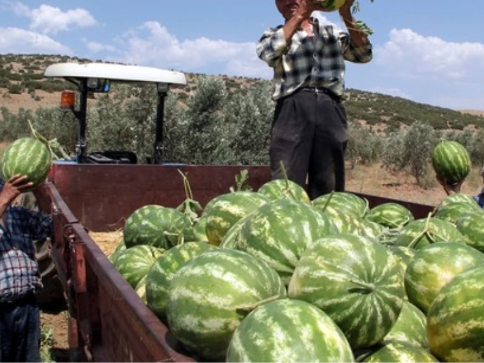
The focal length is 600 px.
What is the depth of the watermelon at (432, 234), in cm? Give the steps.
Opposite edges: (392, 242), (459, 231)
Physical size ≈ 31.0 cm
Apparent size = √((459 - 392)² + (242 - 231)²) = 68 px
Distance = focal length × physical size / apparent size = 600 × 31.0 / 68 = 273.5 cm
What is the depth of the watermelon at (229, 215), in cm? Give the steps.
Opposite edges: (207, 241), (260, 194)
Physical size ≈ 32.7 cm
Apparent size = √((260 - 207)² + (241 - 194)²) = 71 px
Distance = focal length × physical size / apparent size = 600 × 32.7 / 71 = 276.3 cm
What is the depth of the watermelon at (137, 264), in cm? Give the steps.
Opposite edges: (162, 249), (131, 287)
Physical size ≈ 22.4 cm
Apparent size = √((162 - 131)² + (287 - 249)²) = 49 px
Distance = focal length × physical size / apparent size = 600 × 22.4 / 49 = 274.3 cm
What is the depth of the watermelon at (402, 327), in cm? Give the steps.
Opposite edges: (407, 300), (407, 342)
Physical size ≈ 13.5 cm
Apparent size = 342 - 300 = 42 px
Distance = focal length × physical size / apparent size = 600 × 13.5 / 42 = 192.9 cm
